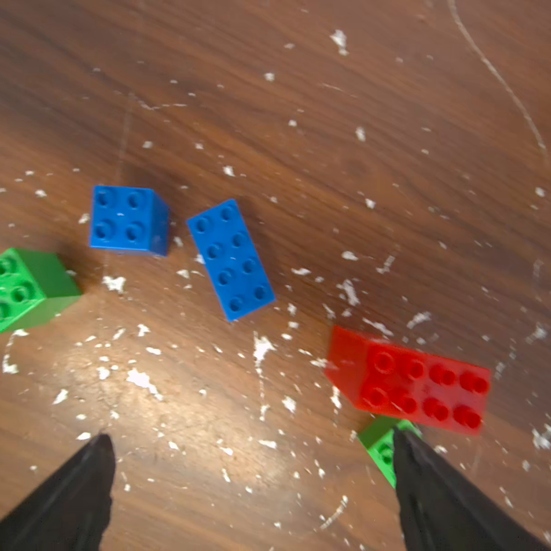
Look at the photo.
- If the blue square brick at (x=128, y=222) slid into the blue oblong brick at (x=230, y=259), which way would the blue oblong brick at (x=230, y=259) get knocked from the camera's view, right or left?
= right
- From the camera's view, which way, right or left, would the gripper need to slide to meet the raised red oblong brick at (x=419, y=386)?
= right
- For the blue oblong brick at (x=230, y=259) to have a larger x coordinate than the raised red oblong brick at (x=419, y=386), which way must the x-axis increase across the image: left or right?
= left
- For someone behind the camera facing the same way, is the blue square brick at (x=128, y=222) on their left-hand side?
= yes
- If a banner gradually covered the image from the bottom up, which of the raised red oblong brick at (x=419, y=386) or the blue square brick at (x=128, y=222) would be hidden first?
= the raised red oblong brick
